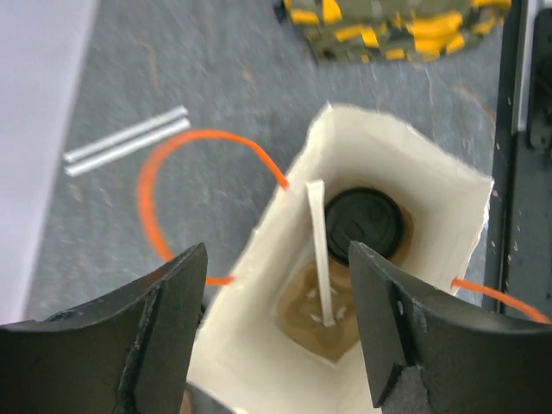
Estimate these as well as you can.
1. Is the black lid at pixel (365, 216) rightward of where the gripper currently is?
Yes.
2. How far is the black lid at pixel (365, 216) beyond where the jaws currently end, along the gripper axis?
Roughly 0.136 m.
